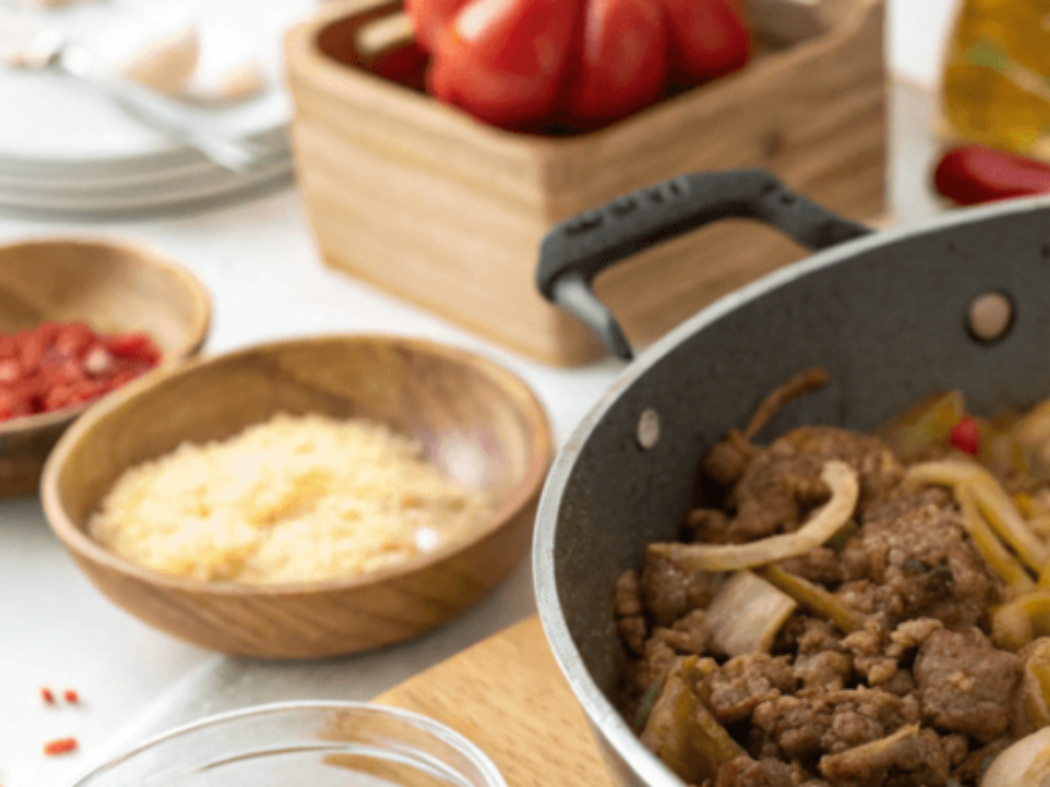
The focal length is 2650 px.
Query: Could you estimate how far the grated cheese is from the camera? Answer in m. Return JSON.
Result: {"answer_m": 0.606}
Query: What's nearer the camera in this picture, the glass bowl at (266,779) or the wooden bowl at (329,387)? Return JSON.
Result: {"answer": "glass bowl"}
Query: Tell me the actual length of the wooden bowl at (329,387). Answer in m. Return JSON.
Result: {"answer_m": 0.118}
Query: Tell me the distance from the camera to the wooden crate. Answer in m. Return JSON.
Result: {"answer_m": 0.665}
